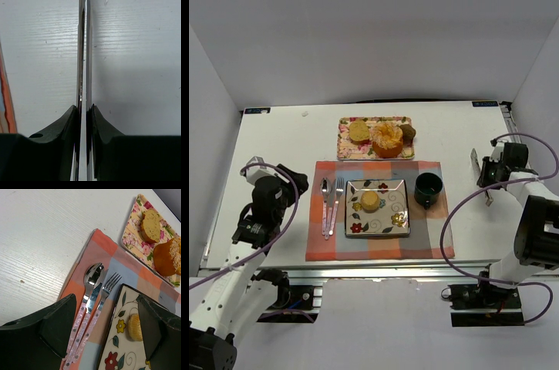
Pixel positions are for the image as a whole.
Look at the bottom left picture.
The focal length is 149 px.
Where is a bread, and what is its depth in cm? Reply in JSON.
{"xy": [133, 327], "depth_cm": 35.5}
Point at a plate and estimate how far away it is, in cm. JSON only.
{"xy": [120, 347], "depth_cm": 35.5}
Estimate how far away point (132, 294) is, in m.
0.392
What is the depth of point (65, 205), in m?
0.324
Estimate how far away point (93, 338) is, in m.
0.323
